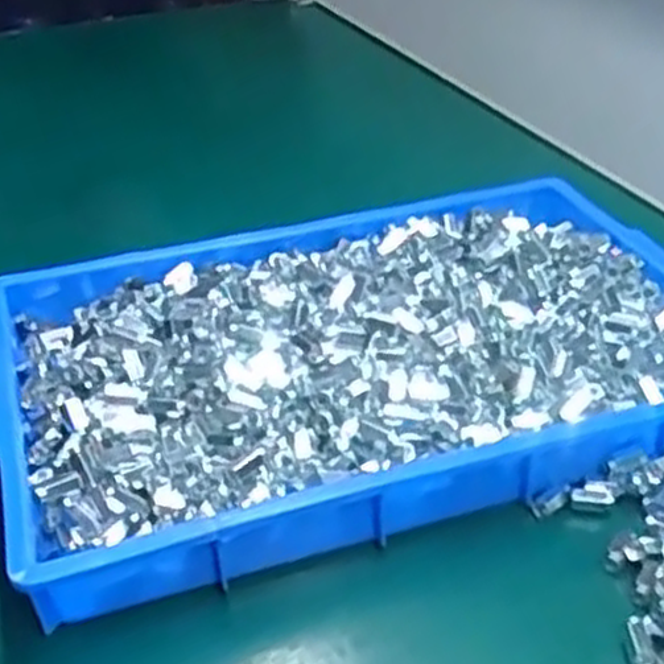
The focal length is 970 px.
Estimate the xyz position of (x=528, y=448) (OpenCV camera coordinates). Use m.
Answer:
(0.099, 0.058, 0.480)

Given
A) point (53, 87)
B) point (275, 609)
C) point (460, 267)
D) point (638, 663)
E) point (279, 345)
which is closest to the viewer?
point (638, 663)

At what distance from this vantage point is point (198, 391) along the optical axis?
51.6cm

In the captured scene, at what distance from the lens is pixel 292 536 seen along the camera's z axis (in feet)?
1.521

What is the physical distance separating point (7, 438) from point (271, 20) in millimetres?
995

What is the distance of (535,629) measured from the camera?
0.437 metres

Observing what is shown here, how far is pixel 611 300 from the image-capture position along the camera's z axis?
592 mm

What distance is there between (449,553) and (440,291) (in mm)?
171

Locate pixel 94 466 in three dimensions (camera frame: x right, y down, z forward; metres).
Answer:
(-0.120, 0.068, 0.489)

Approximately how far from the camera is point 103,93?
4.437 feet

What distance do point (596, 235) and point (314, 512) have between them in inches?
11.80

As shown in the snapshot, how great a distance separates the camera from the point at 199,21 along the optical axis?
1.388 meters

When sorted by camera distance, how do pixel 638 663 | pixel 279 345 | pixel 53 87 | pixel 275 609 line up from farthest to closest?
1. pixel 53 87
2. pixel 279 345
3. pixel 275 609
4. pixel 638 663

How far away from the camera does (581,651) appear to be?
1.377 feet

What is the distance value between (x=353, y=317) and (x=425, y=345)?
48 millimetres

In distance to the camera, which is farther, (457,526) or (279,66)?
(279,66)

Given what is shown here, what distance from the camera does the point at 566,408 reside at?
1.705 ft

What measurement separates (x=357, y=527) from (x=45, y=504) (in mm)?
154

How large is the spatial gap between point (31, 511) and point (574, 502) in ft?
0.896

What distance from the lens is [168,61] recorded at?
136.6 centimetres

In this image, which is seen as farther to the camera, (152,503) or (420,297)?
(420,297)

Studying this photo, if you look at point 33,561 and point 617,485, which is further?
point 617,485

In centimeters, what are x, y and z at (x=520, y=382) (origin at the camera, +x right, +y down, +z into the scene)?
(10.4, 2.8, 52.9)
